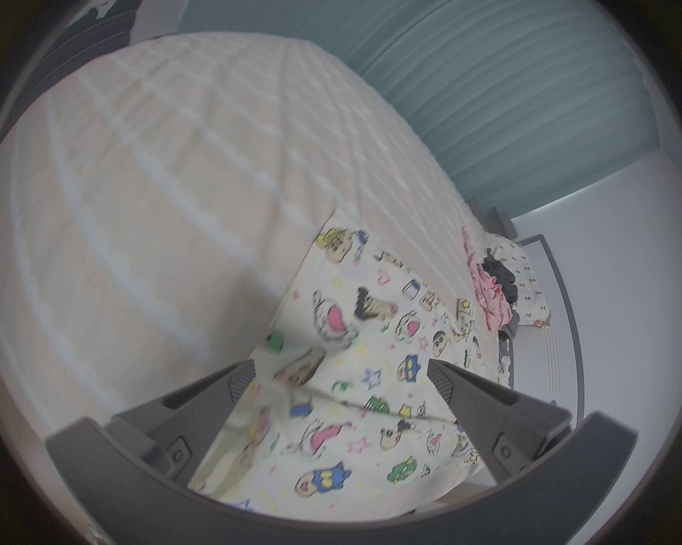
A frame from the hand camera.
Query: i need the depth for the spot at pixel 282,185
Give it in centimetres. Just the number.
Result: 19.3
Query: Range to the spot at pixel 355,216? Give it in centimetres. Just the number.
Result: 25.2
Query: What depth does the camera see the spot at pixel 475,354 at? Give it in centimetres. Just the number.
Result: 37.7
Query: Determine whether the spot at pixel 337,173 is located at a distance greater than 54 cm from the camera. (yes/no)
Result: No.
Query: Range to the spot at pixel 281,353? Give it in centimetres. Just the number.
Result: 13.9
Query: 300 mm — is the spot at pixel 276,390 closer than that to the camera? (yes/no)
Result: Yes.
